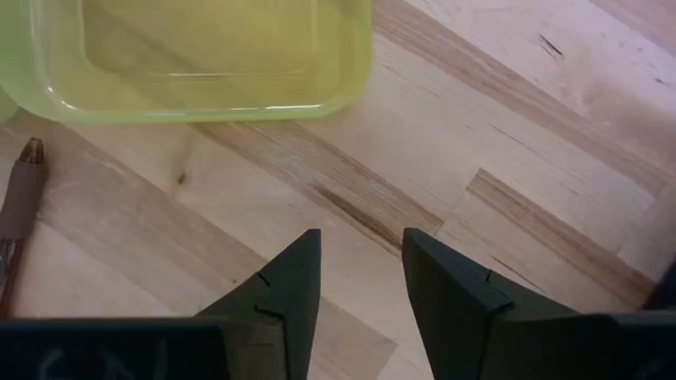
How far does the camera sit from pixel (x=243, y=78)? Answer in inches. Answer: about 6.1 inches
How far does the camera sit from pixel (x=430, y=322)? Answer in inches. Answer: about 3.4 inches
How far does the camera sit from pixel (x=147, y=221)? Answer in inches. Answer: about 6.2 inches
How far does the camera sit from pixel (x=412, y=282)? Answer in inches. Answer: about 3.8 inches
